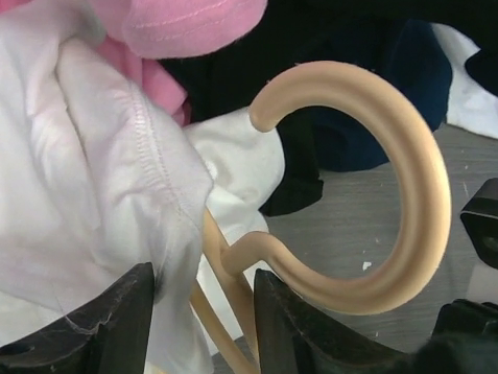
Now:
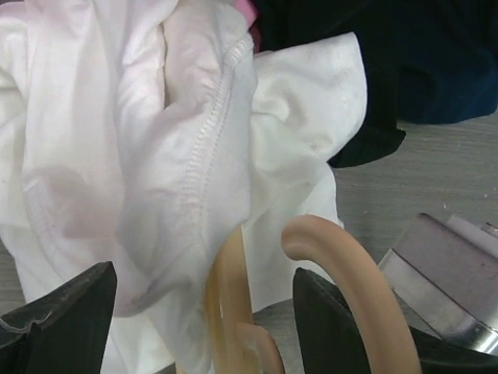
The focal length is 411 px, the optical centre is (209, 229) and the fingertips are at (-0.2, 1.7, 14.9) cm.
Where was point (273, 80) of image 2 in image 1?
[200, 147]
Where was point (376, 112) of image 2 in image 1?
[296, 165]
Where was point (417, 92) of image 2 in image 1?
[330, 146]
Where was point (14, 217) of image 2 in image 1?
out of view
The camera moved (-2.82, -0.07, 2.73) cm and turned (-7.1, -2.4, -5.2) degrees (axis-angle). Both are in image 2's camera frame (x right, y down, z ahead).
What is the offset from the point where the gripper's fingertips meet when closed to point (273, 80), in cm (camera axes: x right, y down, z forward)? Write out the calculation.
In image 1: (200, 147)
Lens distortion: small
Without the rotation = (200, 147) rotated by (7.1, 2.4, 5.2) degrees = (227, 93)
Shift in x = 227 − 273 = -46 px
Pixels from centre = 227 − 209 = 18 px
Depth = (focal length × move right − pixels from centre × move ahead) / shift = (411 × (-2.82) − 18 × 2.73) / (-46) = (-1159.02 − 49.14) / (-46) = -1208.16 / (-46) = 26.3 cm
Right of the camera = (x − centre x) × depth / focal length = (273 − 209) × 26.3 / 411 = 4.1 cm
Down from the camera = (y − centre y) × depth / focal length = (80 − 229) × 26.3 / 411 = -9.5 cm
From the fingertips = (right, down, depth) − fingertips = (4.1, -9.5, 26.3) − (-0.2, 1.7, 14.9) = (4.3, -11.2, 11.4) cm
Would closing now pinch that exact spot? no
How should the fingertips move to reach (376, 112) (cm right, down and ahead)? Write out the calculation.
In image 1: (296, 165)
Lens distortion: small
Without the rotation = (296, 165) rotated by (7.1, 2.4, 5.2) degrees = (325, 120)
Shift in x = 325 − 376 = -51 px
Pixels from centre = 325 − 209 = 116 px
Depth = (focal length × move right − pixels from centre × move ahead) / shift = (411 × (-2.82) − 116 × 2.73) / (-51) = (-1159.02 − 316.68) / (-51) = -1475.7 / (-51) = 28.9 cm
Right of the camera = (x − centre x) × depth / focal length = (376 − 209) × 28.9 / 411 = 11.7 cm
Down from the camera = (y − centre y) × depth / focal length = (112 − 229) × 28.9 / 411 = -8.2 cm
From the fingertips = (right, down, depth) − fingertips = (11.7, -8.2, 28.9) − (-0.2, 1.7, 14.9) = (11.9, -9.9, 14.0) cm
Would closing now pinch that exact spot? no
